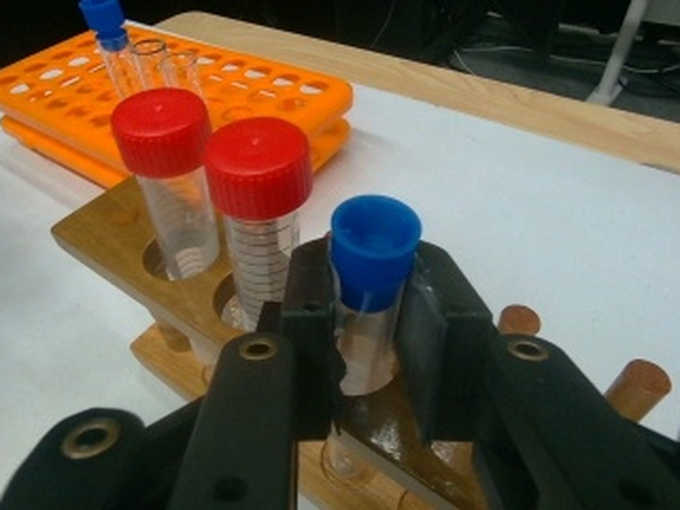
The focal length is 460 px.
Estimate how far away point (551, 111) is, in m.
0.362
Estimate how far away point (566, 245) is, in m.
0.238
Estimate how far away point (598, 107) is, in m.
0.362
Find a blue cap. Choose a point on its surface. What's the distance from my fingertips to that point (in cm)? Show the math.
Where the fingertips would meet: at (356, 281), depth ≈ 11.2 cm
Blue cap: at (375, 224), depth ≈ 7.5 cm
Ahead = object depth - fingertip depth = 7.5 - 11.2 = -3.7 cm
Right of the fingertips ≈ 0.0 cm
Down from the fingertips ≈ -1.1 cm
Total distance = √(ahead² + right² + down²) = √((-3.7)² + 0.0² + (-1.1)²) = 3.9 cm
